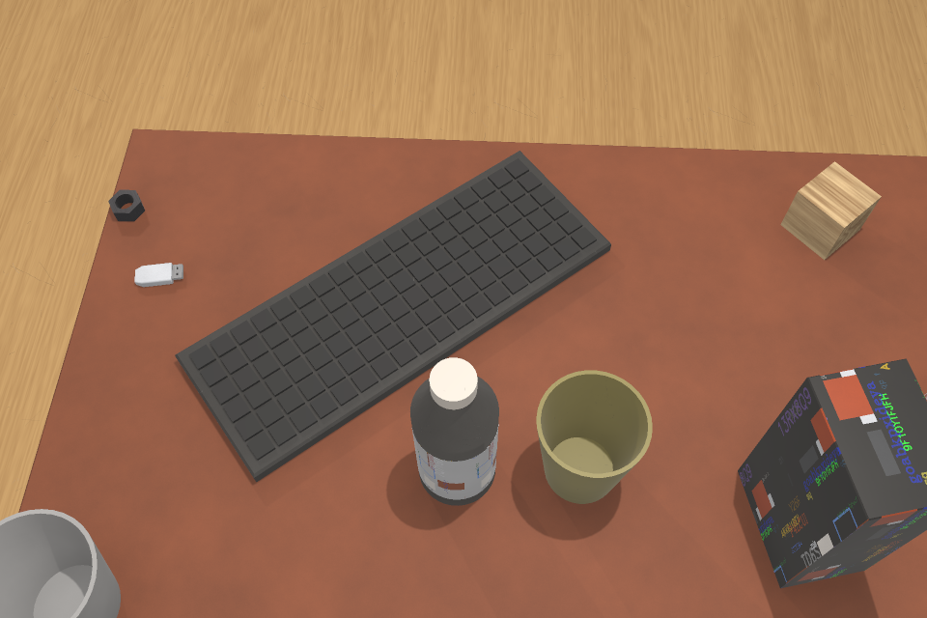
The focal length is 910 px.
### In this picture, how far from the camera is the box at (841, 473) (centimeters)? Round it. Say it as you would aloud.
Fifty-four centimetres

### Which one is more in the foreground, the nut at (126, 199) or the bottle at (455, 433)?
The bottle

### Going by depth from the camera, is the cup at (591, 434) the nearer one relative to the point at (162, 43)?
Yes

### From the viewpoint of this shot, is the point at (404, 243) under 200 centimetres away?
Yes

